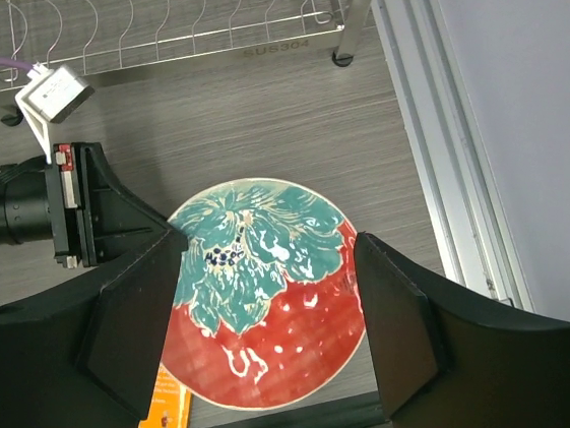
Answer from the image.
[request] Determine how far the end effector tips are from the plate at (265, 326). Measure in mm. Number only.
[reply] 223
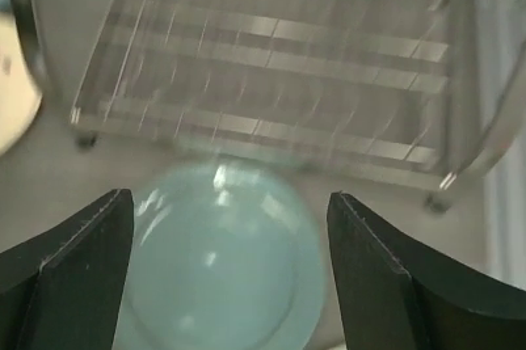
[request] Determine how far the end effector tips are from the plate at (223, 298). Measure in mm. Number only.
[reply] 368
